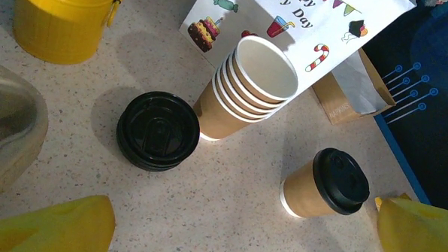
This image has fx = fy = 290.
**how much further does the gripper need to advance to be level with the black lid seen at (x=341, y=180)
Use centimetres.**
22.0 cm

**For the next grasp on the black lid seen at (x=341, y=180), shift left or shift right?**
Right

